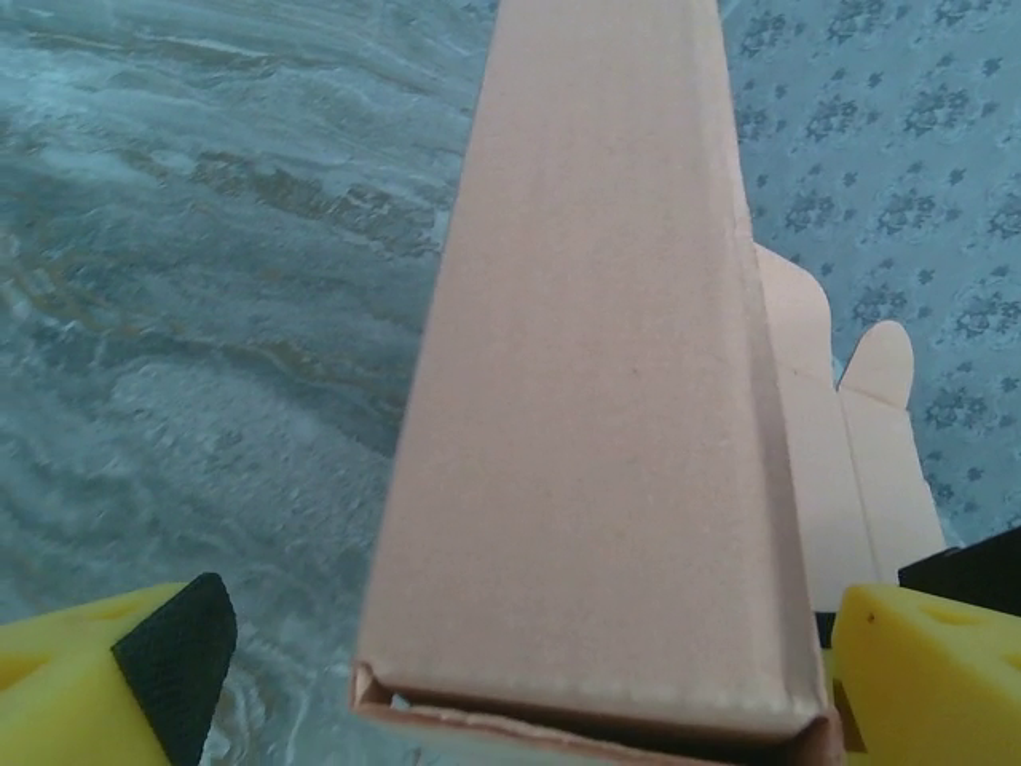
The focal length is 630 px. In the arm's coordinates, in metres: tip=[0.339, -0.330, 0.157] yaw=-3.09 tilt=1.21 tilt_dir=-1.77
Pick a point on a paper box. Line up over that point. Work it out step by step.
Paper box: at (591, 401)
Spot straight below the gripper: (272, 749)
Offset right in the picture ≈ -0.014 m (measured parallel to the ground, though from here the point appears right of the landing spot)
Offset up in the picture ≈ 0.012 m
Picture right, in the arm's axes = (cos(yaw), sin(yaw)) = (cos(-3.09), sin(-3.09)) = (-0.999, -0.052)
Picture up, in the arm's axes = (-sin(yaw), cos(yaw)) = (0.052, -0.999)
Move = offset right * picture right + offset up * picture up = -0.014 * (-0.999, -0.052) + 0.012 * (0.052, -0.999) = (0.015, -0.011) m
New position = tip + move = (0.339, -0.330) + (0.015, -0.011) = (0.354, -0.341) m
Length of the move = sqrt(0.015^2 + (-0.011)^2) = 0.019 m
Lined up before the move (within 0.02 m)? 0.019 < 0.02, so yes
